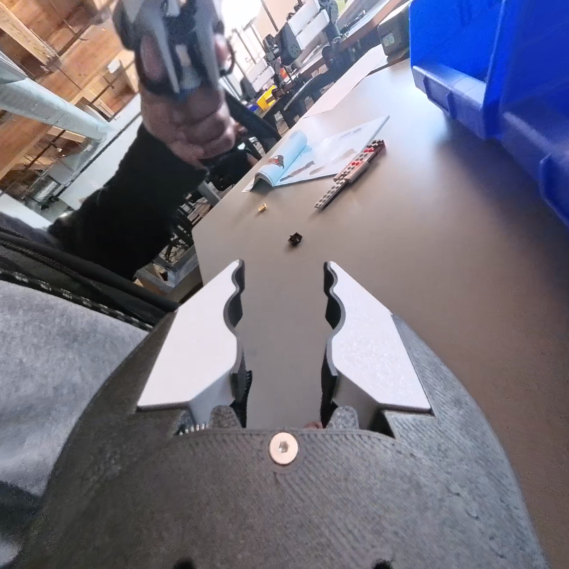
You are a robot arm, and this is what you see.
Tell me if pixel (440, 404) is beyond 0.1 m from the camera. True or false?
False
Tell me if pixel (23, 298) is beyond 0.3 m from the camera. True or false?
False
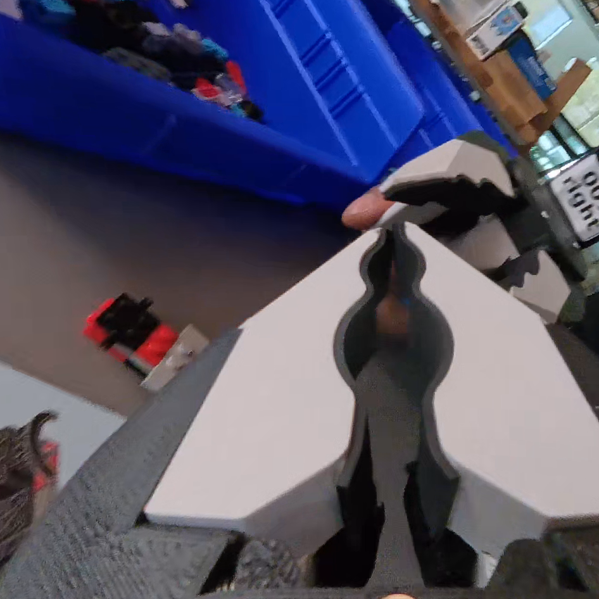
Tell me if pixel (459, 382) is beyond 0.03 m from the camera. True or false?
True
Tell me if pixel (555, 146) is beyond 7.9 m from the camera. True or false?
False
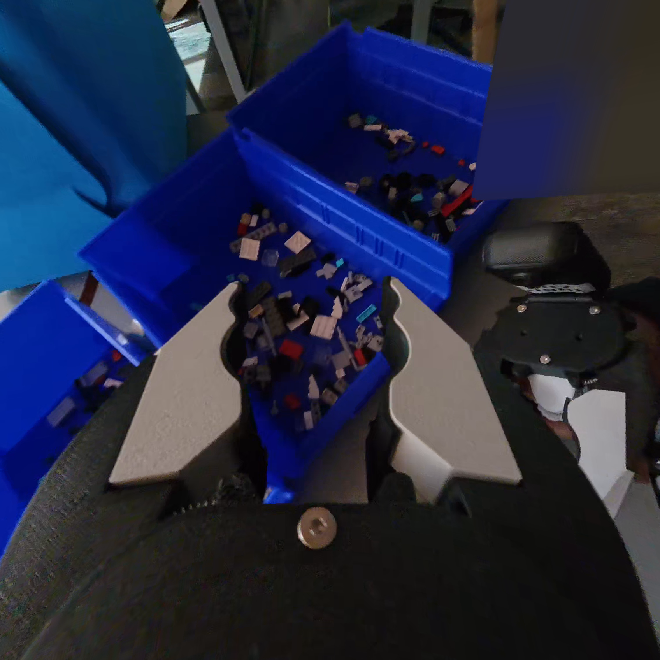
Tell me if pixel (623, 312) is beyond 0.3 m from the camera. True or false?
False
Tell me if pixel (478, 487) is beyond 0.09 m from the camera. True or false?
False
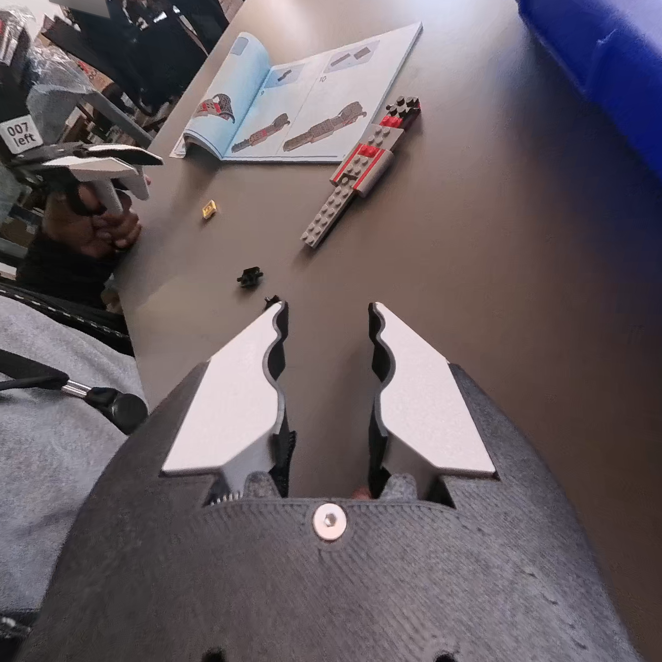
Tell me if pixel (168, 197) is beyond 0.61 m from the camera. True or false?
False
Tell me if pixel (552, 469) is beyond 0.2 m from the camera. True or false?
False
